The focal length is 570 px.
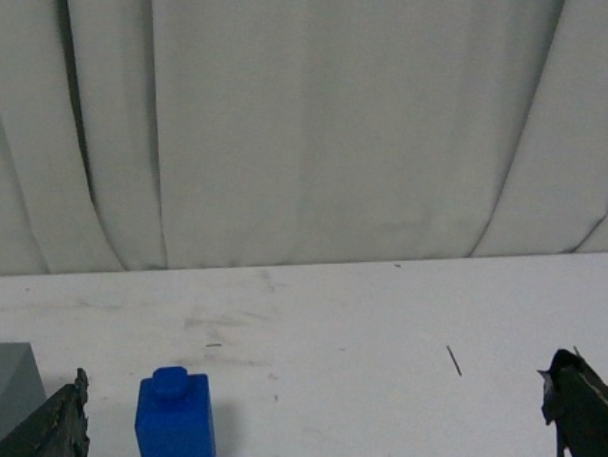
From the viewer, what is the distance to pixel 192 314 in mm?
547

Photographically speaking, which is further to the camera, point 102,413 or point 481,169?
point 481,169

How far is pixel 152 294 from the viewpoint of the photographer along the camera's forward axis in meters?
0.575

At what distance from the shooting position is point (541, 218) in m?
0.622

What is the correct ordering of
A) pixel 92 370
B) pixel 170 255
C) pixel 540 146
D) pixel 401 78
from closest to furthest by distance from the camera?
pixel 92 370
pixel 401 78
pixel 540 146
pixel 170 255

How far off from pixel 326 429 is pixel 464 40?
337 millimetres

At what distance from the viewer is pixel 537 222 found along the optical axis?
24.58 inches

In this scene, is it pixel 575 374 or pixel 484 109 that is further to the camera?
pixel 484 109

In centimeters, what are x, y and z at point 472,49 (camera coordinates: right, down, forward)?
(14.2, -15.2, 50.7)

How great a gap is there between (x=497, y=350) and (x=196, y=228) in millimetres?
307

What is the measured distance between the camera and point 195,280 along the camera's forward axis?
60.1 cm

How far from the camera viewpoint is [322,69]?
499 mm

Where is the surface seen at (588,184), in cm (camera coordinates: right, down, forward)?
(28.2, -4.3, 59.8)

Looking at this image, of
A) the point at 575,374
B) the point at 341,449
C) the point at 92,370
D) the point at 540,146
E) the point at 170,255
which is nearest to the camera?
the point at 575,374

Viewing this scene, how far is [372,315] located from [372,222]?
102mm

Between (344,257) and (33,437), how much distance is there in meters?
0.556

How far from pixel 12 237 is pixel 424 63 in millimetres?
435

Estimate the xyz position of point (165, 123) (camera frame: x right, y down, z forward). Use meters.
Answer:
(-0.124, -0.093, 0.504)

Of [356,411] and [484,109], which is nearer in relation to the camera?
[356,411]

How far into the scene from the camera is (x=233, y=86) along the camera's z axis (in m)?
0.496

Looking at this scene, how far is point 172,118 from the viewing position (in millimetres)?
502

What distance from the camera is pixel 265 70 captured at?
49.3 centimetres

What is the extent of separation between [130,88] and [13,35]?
0.326ft
